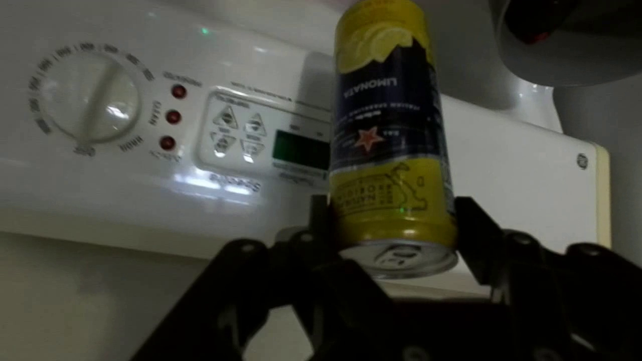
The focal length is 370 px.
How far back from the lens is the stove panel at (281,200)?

26.2 cm

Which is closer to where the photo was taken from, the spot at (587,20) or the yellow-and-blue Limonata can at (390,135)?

the yellow-and-blue Limonata can at (390,135)

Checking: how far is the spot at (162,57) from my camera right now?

24.9 cm

